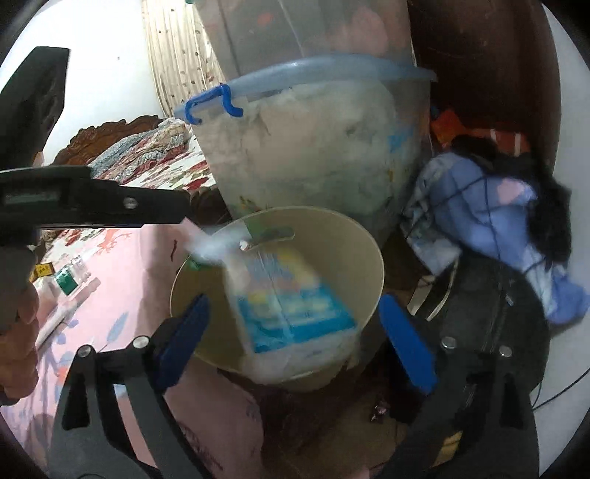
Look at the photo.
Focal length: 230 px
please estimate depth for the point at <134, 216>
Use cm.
Maybe 9.2 cm.
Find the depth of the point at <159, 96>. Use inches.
I'd say 69.7 in.
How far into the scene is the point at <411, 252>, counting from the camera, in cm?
Depth: 46.7 cm.
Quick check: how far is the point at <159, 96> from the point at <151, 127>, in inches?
Close to 13.9 in.
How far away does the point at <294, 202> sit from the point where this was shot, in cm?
Maybe 33.8 cm.
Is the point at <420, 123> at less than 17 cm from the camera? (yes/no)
no
